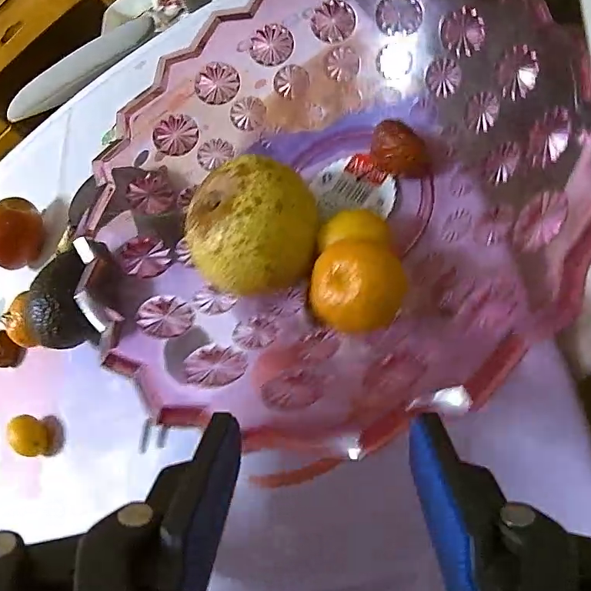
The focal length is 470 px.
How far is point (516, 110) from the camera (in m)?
0.200
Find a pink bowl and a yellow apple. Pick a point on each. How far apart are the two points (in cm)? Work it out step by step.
Pink bowl: at (515, 204), depth ~ 19.3 cm
Yellow apple: at (252, 225), depth ~ 20.3 cm
Gap in the image plane ~ 11.7 cm
Depth gap = 20.3 - 19.3 = 1.0 cm
Distance = sqrt(gap in the image plane**2 + depth gap**2) = sqrt(11.7**2 + 1.0**2) = 11.7 cm
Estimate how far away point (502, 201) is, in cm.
20.4
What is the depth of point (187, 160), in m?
0.274
